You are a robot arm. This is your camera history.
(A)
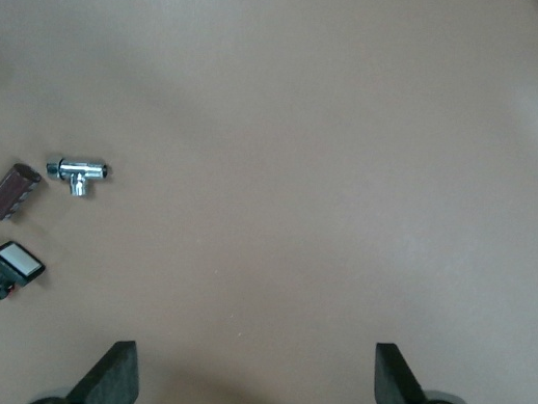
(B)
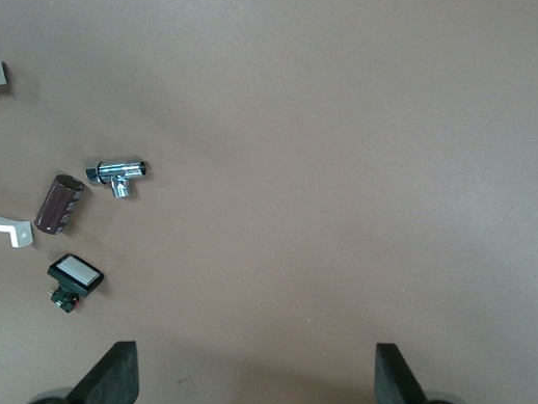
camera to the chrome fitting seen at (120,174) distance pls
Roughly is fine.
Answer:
17 inches
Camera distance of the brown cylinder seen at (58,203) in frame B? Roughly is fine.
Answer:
17 inches
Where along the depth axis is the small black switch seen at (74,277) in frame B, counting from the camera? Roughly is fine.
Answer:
18 inches
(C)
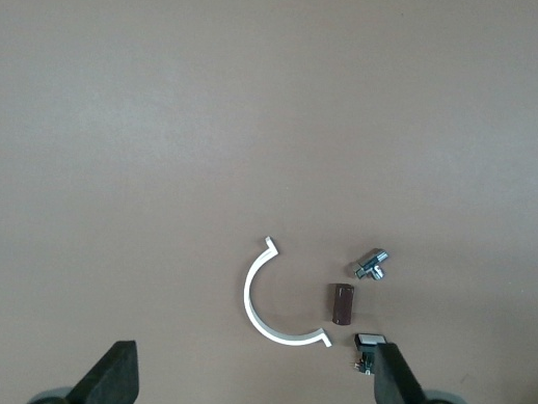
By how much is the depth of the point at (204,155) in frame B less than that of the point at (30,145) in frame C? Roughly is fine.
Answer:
8 inches
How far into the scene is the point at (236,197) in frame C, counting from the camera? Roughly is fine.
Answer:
25 inches
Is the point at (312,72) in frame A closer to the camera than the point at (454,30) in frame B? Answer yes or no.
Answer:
No
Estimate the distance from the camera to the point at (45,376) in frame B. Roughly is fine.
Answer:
20 inches
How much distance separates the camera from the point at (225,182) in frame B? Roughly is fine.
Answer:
17 inches
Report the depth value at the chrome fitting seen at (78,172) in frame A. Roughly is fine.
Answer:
17 inches
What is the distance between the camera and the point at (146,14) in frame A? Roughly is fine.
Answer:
17 inches
